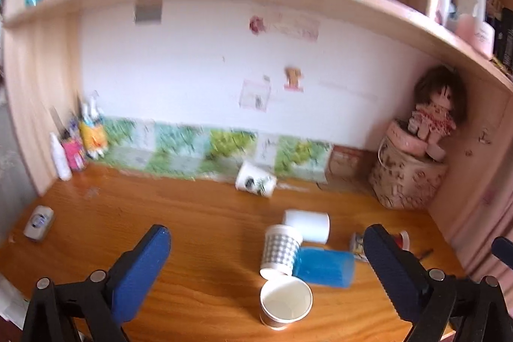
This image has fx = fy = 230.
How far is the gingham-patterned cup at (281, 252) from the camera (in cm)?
38.6
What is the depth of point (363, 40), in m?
0.47
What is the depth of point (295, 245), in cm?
37.3
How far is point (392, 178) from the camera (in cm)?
54.6
